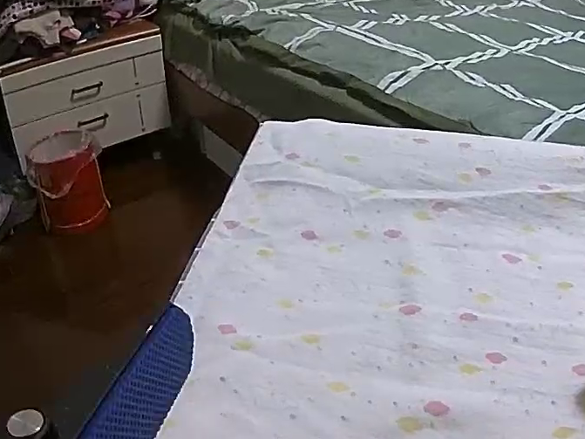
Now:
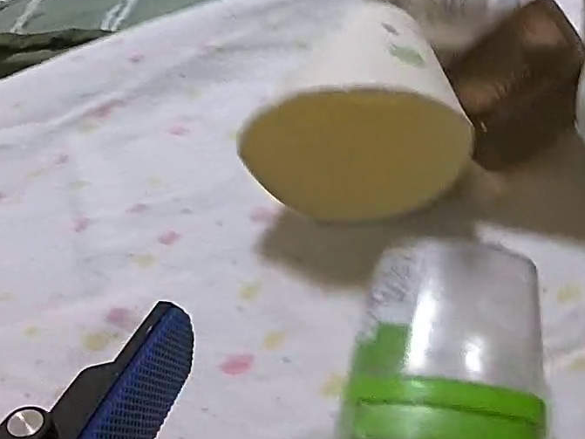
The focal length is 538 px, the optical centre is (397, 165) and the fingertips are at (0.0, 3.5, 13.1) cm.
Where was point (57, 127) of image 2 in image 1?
[392, 201]
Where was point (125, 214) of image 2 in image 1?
[455, 317]
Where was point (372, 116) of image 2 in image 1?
out of view
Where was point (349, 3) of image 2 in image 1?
out of view
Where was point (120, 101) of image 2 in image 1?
[459, 205]
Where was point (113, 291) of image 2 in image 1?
[434, 385]
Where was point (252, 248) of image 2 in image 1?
[571, 397]
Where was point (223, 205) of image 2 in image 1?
[549, 348]
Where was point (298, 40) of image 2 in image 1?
out of view
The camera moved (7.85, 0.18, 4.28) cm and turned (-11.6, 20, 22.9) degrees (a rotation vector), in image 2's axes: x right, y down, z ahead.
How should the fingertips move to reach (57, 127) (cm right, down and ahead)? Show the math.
Same point in image 1: (392, 201)
Lens distortion: too large to triangulate
Depth by eye: about 26.8 cm
Right of the camera: about -19.8 cm
Down from the camera: about -2.2 cm
From the fingertips = (right, down, depth) - fingertips = (-19.8, -2.2, 26.8) - (0.0, 3.5, 13.1) = (-19.8, -5.7, 13.7) cm
If I closed now, would that point be between the fingertips? no
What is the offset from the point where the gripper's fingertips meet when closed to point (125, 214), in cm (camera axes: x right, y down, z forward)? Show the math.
Same point in image 1: (455, 317)
Lens distortion: too large to triangulate
Depth by eye: about 21.9 cm
Right of the camera: about -12.2 cm
Down from the camera: about 2.2 cm
From the fingertips = (right, down, depth) - fingertips = (-12.2, 2.2, 21.9) - (0.0, 3.5, 13.1) = (-12.2, -1.3, 8.8) cm
If I closed now, would that point be between the fingertips? no
